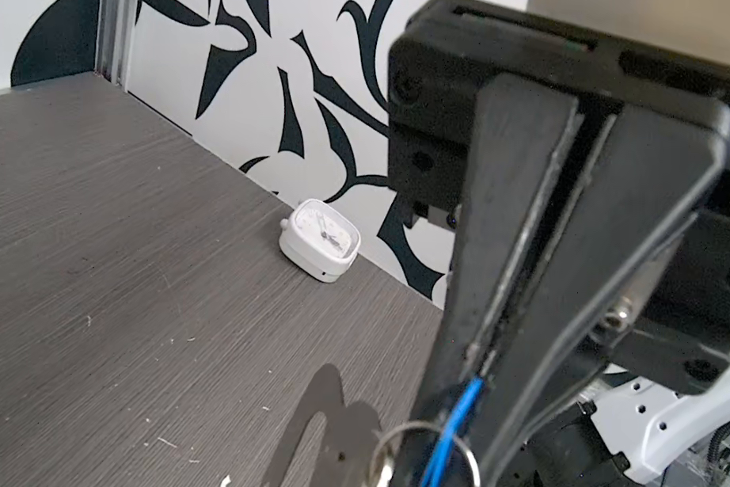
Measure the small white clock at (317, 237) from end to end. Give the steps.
Physical size ~ 9.3 cm
Edge pixels: (292, 212), (348, 268)
Apparent size = sqrt((348 - 292)**2 + (268 - 212)**2) = 79 px
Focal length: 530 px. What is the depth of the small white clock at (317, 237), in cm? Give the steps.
Depth = focal length * physical size / apparent size = 530 * 9.3 / 79 = 62.4 cm
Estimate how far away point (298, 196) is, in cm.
81.3
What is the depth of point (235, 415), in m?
0.48
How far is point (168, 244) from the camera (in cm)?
59.3
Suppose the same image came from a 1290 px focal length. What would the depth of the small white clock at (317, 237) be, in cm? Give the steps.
Depth = focal length * physical size / apparent size = 1290 * 9.3 / 79 = 151.9 cm
